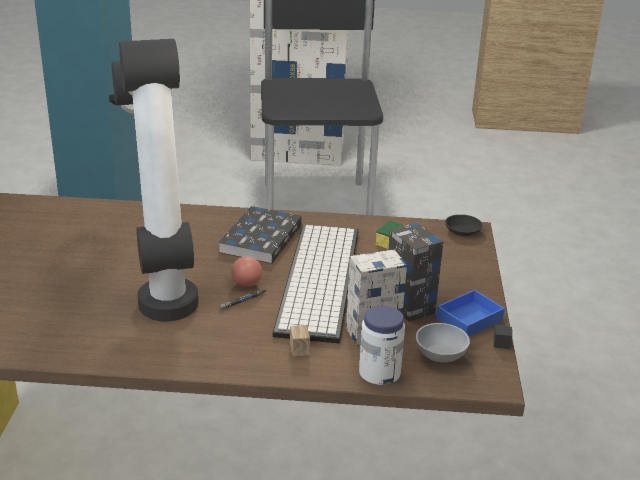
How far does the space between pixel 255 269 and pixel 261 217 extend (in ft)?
0.88

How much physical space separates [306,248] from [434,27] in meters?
4.12

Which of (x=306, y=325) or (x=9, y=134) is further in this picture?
(x=9, y=134)

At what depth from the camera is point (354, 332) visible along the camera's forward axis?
5.793ft

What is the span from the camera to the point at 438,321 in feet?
6.05

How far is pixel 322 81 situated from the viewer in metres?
3.62

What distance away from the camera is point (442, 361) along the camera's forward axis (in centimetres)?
170.5

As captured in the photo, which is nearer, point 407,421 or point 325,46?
point 407,421

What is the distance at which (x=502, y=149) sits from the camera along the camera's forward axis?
4241mm

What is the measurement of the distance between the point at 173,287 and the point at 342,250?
1.374 ft

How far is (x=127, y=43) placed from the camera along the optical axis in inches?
65.60

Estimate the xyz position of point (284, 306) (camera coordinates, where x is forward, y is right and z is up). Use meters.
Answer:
(1.844, -0.071, -0.132)

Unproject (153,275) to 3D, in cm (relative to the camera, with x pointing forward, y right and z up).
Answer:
(179.5, -32.3, -6.9)

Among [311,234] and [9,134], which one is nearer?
[311,234]

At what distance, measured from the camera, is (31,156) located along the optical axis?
4.02m

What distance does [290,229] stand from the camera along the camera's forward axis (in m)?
2.10

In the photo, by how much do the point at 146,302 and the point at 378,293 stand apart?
457mm
